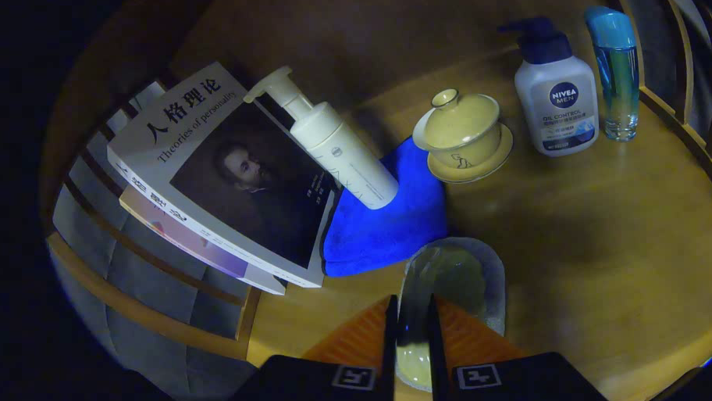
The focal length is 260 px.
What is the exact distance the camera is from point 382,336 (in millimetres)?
95

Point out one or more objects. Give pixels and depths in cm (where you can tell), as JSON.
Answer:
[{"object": "slim blue-capped clear bottle", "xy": [616, 73]}, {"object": "wooden countertop", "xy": [612, 234], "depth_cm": 10.5}, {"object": "white pump bottle", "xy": [335, 141], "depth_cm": 20.8}, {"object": "grey pump bottle", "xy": [557, 97], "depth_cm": 12.0}, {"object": "clear glass cup", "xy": [466, 280]}, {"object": "folded blue towel", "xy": [393, 218], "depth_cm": 22.7}]

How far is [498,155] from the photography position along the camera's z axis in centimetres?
19.4

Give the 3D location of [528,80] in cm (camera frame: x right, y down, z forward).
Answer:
(11.0, -9.4, 12.4)

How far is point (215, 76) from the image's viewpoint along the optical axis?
0.710 ft

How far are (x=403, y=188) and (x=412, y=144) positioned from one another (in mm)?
74

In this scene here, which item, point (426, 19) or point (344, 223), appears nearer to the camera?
point (426, 19)

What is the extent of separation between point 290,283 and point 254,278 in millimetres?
49

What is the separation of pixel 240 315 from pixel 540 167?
40.5 centimetres

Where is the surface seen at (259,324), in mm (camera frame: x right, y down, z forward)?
(-139, 184, 288)

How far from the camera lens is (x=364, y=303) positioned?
21.2 cm

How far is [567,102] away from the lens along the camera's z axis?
0.119 meters

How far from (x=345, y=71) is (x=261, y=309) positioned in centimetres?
34.6

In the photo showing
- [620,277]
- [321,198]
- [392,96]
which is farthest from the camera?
[321,198]

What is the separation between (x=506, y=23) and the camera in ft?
0.477

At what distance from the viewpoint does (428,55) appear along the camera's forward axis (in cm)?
20.2

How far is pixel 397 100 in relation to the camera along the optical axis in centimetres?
25.7

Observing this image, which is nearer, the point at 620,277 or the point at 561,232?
the point at 620,277
